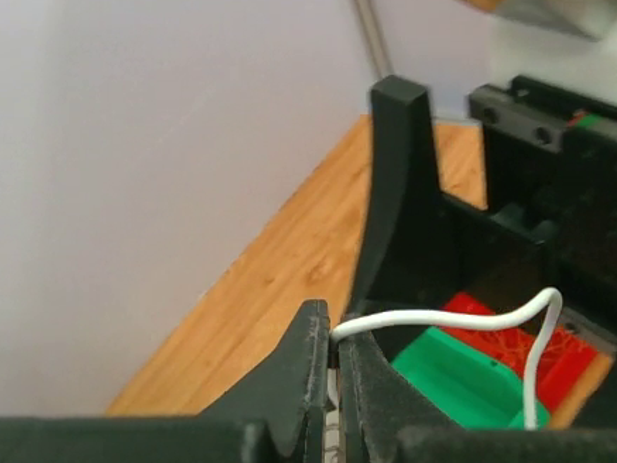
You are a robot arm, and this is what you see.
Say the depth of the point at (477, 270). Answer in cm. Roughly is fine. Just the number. 23
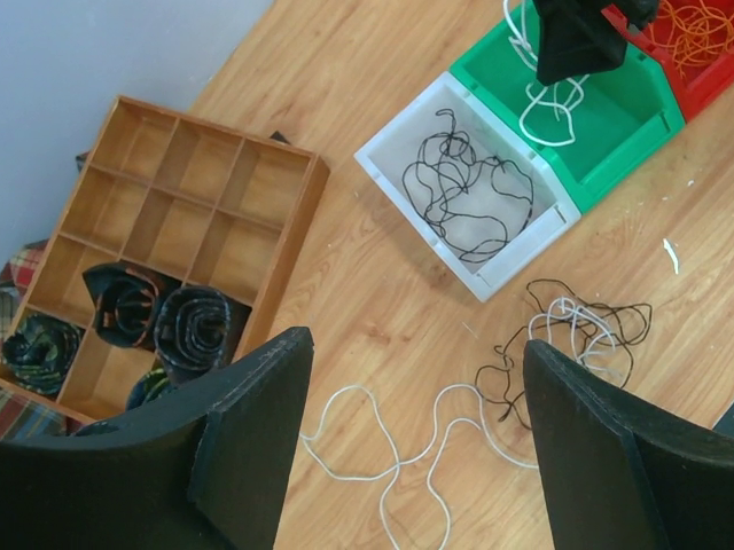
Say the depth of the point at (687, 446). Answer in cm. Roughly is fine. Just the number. 6
